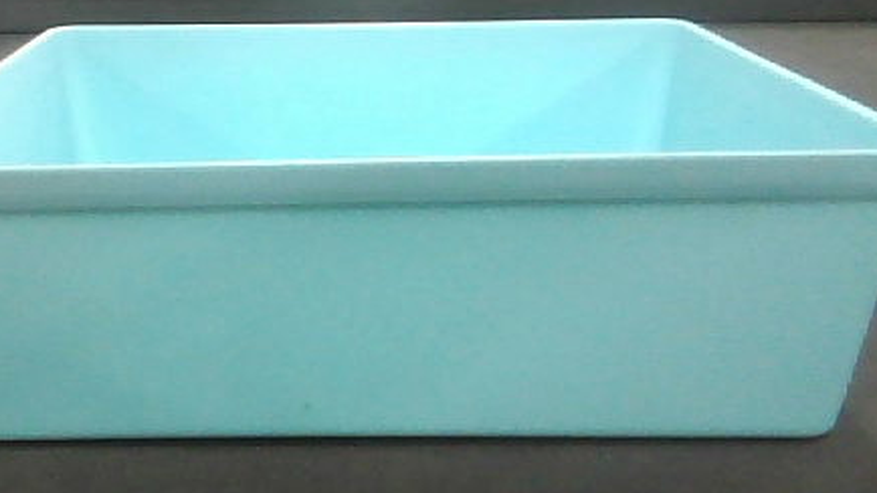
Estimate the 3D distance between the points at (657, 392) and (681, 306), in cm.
3.1
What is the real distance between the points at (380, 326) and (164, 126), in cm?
25.0
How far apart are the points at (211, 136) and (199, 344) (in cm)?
22.8
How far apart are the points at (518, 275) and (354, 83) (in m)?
0.236
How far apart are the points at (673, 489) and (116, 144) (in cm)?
33.6
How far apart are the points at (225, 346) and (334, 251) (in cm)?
4.8
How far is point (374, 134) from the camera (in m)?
0.520
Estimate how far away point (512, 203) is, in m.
0.294
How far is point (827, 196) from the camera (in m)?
0.290
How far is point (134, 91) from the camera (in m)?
0.517
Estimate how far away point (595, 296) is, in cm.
30.7
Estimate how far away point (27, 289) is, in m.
0.310
